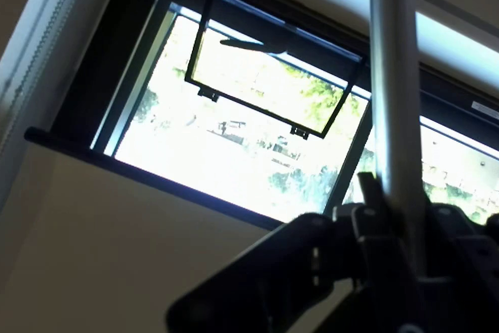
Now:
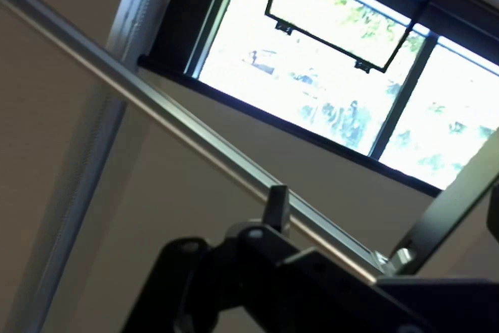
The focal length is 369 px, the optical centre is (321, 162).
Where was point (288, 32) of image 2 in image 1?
[213, 98]
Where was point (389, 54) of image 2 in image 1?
[327, 119]
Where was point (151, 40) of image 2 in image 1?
[53, 111]
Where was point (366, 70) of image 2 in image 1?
[304, 136]
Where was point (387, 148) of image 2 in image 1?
hidden
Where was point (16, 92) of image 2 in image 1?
out of view
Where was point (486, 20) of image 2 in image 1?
[427, 81]
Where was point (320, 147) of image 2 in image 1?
[253, 226]
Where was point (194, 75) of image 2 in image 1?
[107, 151]
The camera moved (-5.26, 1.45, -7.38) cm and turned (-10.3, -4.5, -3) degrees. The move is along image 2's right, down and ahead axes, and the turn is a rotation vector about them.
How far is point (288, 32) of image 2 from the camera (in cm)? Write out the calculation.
In image 1: (213, 98)
Lens distortion: small
Corrected for the turn = (213, 98) rotated by (10.3, 4.5, 3) degrees = (245, 24)
Disparity in x = 245 - 288 = -43 px
Pixels from centre = 245 - 321 = -76 px
Depth = (focal length * move right - pixels from centre * move ahead) / disparity = (369 * (-5.26) - (-76) * (-7.38)) / (-43) = (-1940.94 - 560.88) / (-43) = -2501.82 / (-43) = 58.2 cm
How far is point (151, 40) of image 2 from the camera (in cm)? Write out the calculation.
In image 1: (53, 111)
Lens distortion: small
Corrected for the turn = (53, 111) rotated by (10.3, 4.5, 3) degrees = (89, 32)
Disparity in x = 89 - 151 = -62 px
Pixels from centre = 89 - 321 = -232 px
Depth = (focal length * move right - pixels from centre * move ahead) / disparity = (369 * (-5.26) - (-232) * (-7.38)) / (-62) = (-1940.94 - 1712.16) / (-62) = -3653.1 / (-62) = 58.9 cm
